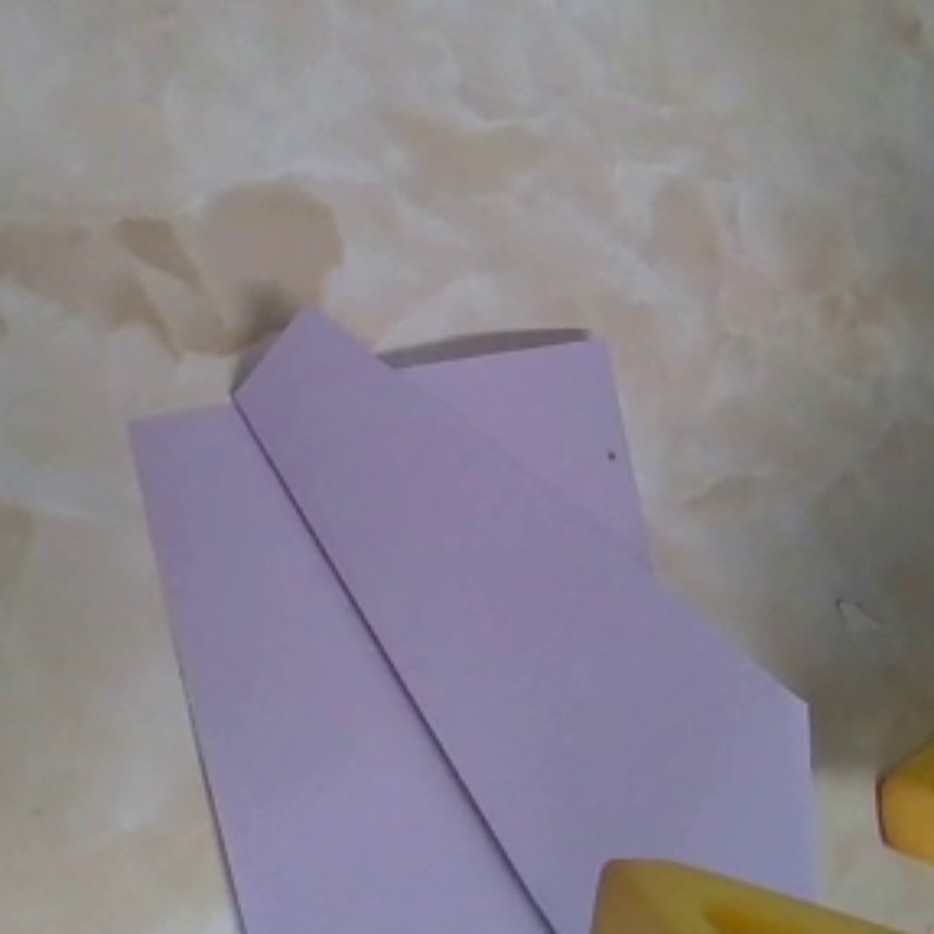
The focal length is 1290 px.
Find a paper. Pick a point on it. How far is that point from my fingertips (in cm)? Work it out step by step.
Where the fingertips would meet: at (292, 920), depth ≈ 9.4 cm
Paper: at (610, 733), depth ≈ 19.6 cm
Ahead = object depth - fingertip depth = 19.6 - 9.4 = 10.2 cm
Right of the fingertips ≈ 5.0 cm
Down from the fingertips ≈ 0.9 cm
Total distance = √(ahead² + right² + down²) = √(10.2² + 5.0² + 0.9²) = 11.4 cm
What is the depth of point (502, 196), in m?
0.23
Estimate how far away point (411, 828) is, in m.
0.20
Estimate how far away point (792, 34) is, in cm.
28.9
